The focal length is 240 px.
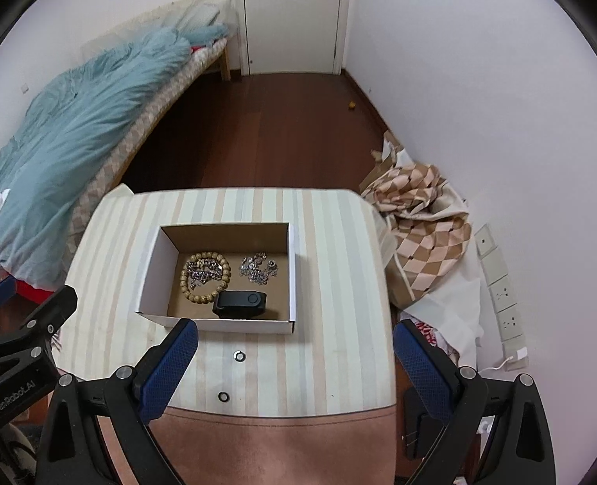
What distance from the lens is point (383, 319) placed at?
11.73 inches

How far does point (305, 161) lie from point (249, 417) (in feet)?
3.564

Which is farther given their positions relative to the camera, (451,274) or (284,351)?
(451,274)

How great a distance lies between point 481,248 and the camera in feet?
1.959

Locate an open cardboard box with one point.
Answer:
(152, 269)

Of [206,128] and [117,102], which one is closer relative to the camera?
[117,102]

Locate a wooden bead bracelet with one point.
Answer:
(187, 278)

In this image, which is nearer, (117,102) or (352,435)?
(352,435)

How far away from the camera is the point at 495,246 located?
53.6 centimetres

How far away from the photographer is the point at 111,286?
11.92 inches

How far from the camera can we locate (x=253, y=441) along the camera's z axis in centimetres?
20.9

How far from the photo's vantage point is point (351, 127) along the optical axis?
133.2cm

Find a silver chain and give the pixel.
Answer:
(205, 271)

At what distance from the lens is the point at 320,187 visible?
3.414 ft

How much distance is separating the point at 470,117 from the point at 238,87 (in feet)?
5.765

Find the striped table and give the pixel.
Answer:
[336, 300]

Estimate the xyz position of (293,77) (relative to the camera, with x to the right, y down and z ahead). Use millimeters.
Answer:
(-43, -1478, 1791)

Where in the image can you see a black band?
[240, 302]

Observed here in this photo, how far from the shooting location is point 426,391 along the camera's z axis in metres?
0.069

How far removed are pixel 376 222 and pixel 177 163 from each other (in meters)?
1.113

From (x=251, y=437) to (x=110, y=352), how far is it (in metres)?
0.238

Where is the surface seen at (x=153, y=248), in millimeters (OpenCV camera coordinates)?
(-180, 6, 263)
